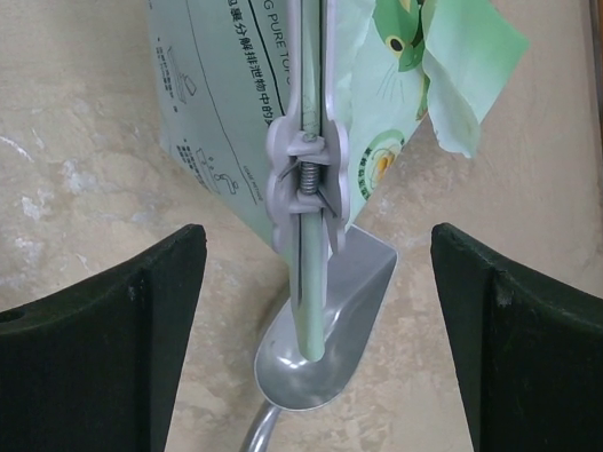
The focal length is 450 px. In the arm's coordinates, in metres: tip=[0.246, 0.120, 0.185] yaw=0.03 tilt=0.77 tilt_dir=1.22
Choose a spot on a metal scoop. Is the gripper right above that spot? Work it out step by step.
Metal scoop: at (294, 383)
Spot straight below the gripper: (317, 232)
Offset right in the image ~ 0.037 m (measured parallel to the ground, though from here the point appears left of the landing spot)
Offset up in the image ~ -0.168 m
Image right, in the arm's axes = (cos(yaw), sin(yaw)) = (cos(0.03), sin(0.03)) = (1.000, 0.030)
Image up, in the arm's axes = (-sin(yaw), cos(yaw)) = (-0.030, 1.000)
Move = offset right * image right + offset up * image up = 0.037 * (1.000, 0.030) + (-0.168) * (-0.030, 1.000) = (0.042, -0.167) m
Target = tip + move = (0.246, 0.120) + (0.042, -0.167) = (0.288, -0.047) m
Distance to move = sqrt(0.042**2 + (-0.167)**2) = 0.172 m
Lined up (within 0.02 m)? 0.172 >= 0.02, so no
